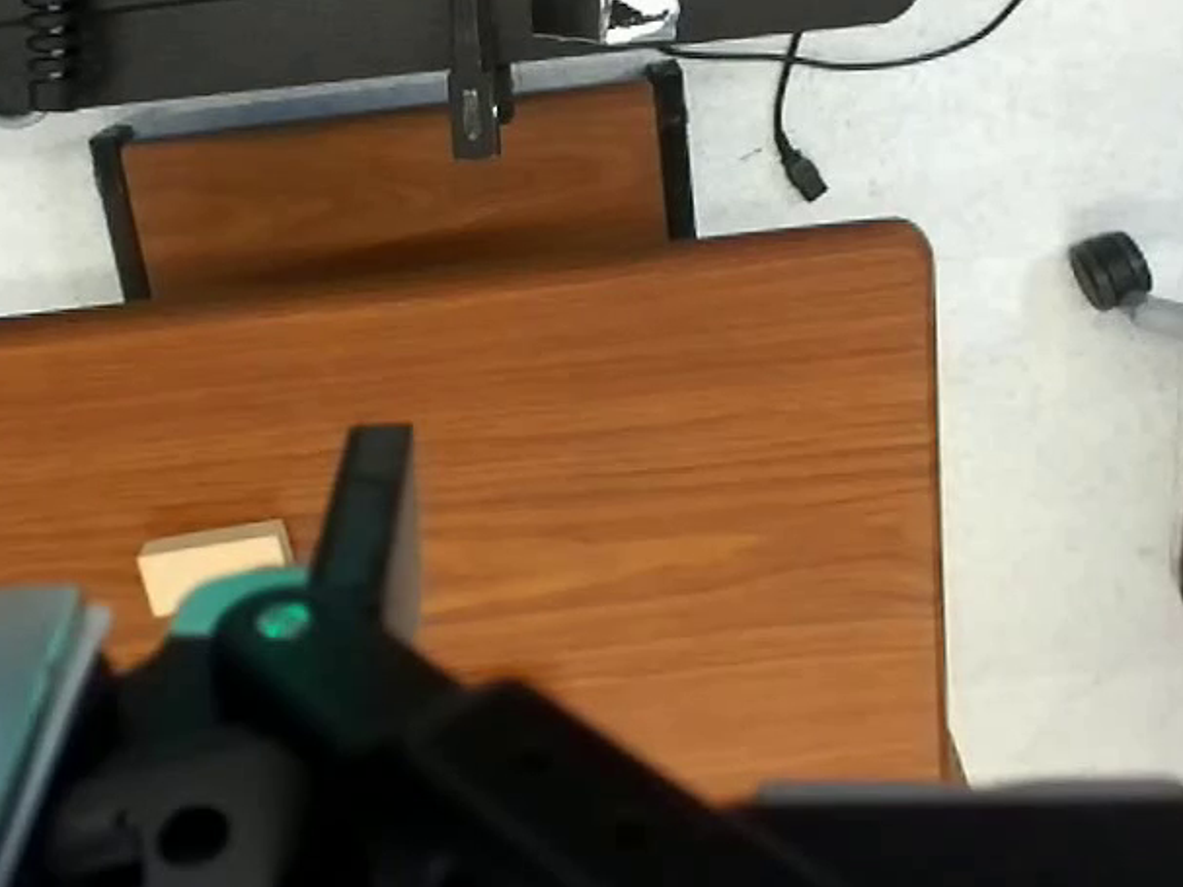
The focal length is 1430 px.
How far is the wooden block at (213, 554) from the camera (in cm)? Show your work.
Real size ≈ 6.5 cm
Edges: (143, 586), (282, 525)
Size in the image = √((282 − 143)² + (586 − 525)²) = 152 px
Depth = focal length × real size / size in the image = 1430 × 6.5 / 152 = 61.2 cm
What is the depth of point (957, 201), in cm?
132.5
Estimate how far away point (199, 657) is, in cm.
11.2
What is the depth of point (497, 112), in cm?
54.5
